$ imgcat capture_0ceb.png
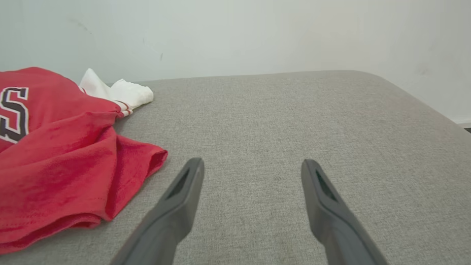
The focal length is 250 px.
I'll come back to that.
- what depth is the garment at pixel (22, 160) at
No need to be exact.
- 189 millimeters.
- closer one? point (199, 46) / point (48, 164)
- Point (48, 164).
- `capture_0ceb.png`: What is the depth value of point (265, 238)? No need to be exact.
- 177 millimeters.
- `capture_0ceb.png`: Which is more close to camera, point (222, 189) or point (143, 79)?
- Point (222, 189).
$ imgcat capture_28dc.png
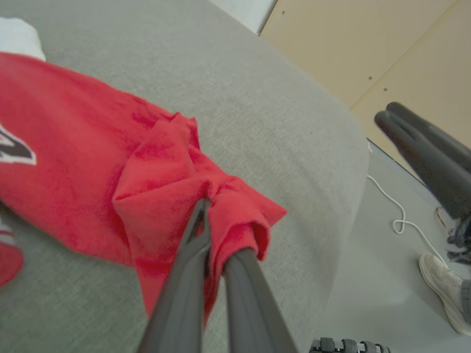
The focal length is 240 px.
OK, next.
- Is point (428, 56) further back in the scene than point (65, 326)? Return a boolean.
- True
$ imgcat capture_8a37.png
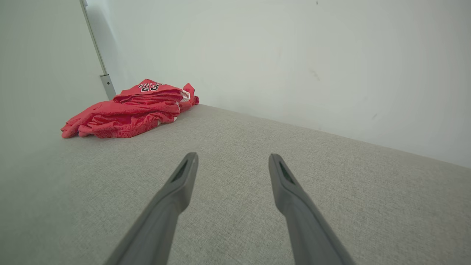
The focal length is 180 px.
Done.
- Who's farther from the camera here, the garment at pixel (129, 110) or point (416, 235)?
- The garment at pixel (129, 110).
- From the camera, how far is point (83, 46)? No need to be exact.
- 843 millimeters.
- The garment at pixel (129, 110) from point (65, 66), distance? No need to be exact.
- 783 millimeters.
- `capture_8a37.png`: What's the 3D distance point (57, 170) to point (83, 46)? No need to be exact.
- 865 millimeters.
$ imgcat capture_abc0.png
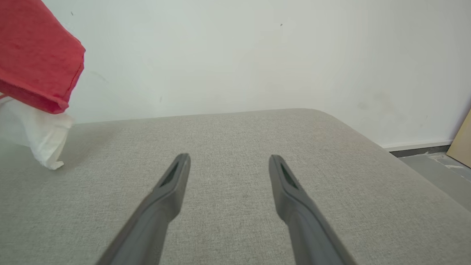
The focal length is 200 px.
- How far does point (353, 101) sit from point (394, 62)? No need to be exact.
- 190 millimeters.
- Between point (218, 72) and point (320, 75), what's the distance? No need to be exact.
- 341 millimeters.
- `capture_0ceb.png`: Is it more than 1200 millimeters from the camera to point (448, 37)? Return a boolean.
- False
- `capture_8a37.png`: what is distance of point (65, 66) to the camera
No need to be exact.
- 804 millimeters.
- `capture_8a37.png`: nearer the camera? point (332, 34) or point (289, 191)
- Point (289, 191).
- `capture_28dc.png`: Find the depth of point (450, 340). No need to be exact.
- 749 millimeters.
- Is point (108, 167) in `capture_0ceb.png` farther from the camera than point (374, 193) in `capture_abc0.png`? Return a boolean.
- False
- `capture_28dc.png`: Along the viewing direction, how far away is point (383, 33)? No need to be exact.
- 924 millimeters.
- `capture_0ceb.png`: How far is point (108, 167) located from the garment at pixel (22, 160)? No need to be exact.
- 59 millimeters.
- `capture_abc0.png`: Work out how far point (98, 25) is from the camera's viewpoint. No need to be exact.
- 501 millimeters.
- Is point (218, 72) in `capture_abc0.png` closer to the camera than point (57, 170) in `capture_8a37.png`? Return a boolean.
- False
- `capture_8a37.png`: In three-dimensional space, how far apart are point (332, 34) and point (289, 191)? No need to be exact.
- 455 millimeters.
